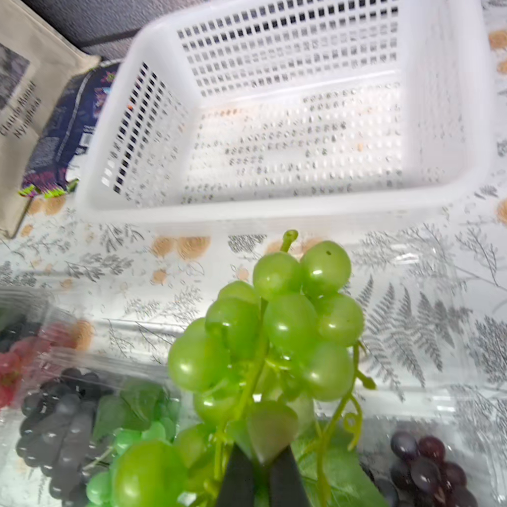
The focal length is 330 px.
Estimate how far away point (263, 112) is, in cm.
42.8
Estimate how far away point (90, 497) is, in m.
0.242
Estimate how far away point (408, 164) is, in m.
0.338
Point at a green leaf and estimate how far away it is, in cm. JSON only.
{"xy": [358, 503], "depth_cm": 19.7}
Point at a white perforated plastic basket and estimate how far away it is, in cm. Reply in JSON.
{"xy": [299, 104], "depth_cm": 41.3}
